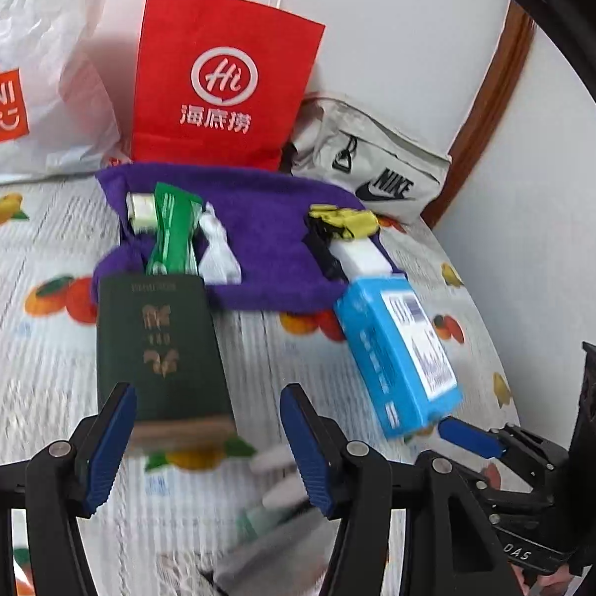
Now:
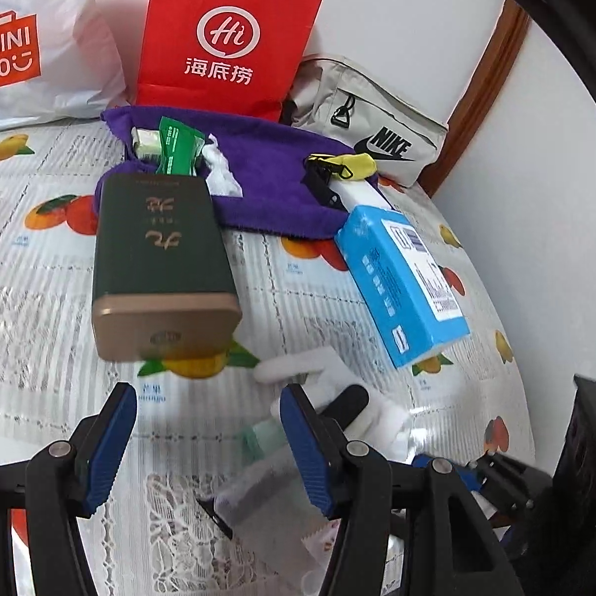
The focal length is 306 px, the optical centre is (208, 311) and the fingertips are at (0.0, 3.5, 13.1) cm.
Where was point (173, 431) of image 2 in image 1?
[177, 518]
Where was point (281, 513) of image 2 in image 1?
[270, 583]
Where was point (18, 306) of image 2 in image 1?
[27, 401]
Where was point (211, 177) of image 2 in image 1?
[209, 252]
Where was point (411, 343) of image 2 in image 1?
[402, 419]
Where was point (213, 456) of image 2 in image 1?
[213, 537]
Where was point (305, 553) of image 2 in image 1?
out of view
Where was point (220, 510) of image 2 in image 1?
[219, 580]
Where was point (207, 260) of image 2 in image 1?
[203, 378]
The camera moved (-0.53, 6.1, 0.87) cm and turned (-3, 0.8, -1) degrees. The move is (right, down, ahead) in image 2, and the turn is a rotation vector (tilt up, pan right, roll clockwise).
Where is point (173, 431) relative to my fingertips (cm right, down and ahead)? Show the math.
Same point in image 1: (177, 518)
Lens distortion: too large to triangulate
Estimated depth: about 17.5 cm
Right of the camera: about -2.1 cm
Down from the camera: about 7.3 cm
Offset = (right, down, depth) - fingertips = (-2.1, 7.3, 17.5) - (0.0, 3.5, 13.1) = (-2.1, 3.8, 4.4) cm
Would closing now pinch that exact spot? no
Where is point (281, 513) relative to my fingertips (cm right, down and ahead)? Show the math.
Same point in image 1: (270, 583)
Lens distortion: too large to triangulate
Estimated depth: about 15.6 cm
Right of the camera: about 4.5 cm
Down from the camera: about 12.5 cm
Offset = (right, down, depth) - fingertips = (4.5, 12.5, 15.6) - (0.0, 3.5, 13.1) = (4.5, 9.0, 2.5) cm
Would closing now pinch that exact spot? no
